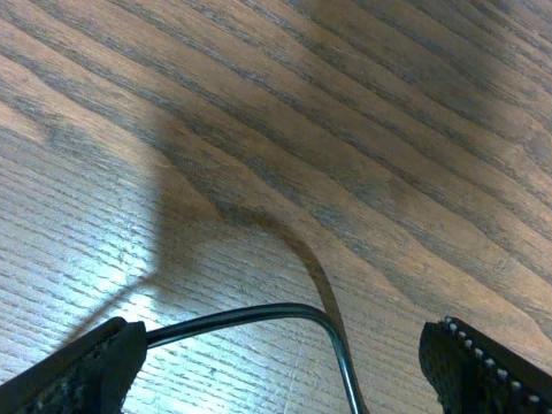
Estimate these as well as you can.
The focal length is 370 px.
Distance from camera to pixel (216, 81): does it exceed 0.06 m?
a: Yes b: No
a
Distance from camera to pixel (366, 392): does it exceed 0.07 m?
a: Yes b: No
a
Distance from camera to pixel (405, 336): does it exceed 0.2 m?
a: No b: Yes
a
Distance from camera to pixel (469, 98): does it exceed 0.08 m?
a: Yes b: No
a
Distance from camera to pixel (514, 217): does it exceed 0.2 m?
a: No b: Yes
a
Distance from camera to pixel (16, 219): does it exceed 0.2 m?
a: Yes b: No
b
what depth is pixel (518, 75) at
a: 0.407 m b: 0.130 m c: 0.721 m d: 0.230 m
b
